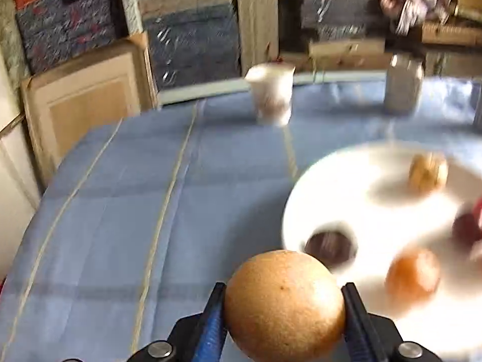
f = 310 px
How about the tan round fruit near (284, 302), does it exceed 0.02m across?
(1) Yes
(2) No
1
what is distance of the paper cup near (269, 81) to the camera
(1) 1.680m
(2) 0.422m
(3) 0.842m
2
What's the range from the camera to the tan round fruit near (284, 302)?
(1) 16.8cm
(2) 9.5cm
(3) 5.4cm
2
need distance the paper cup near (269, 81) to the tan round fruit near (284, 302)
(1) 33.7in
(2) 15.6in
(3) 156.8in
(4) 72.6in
2
